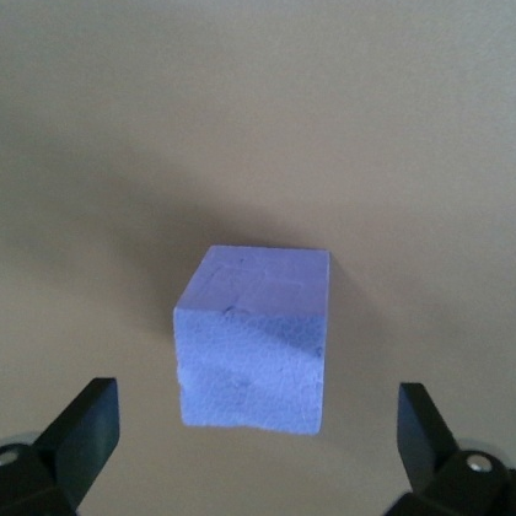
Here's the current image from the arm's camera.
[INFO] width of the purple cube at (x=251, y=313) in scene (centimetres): 5.6
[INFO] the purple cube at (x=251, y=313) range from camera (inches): 6.9
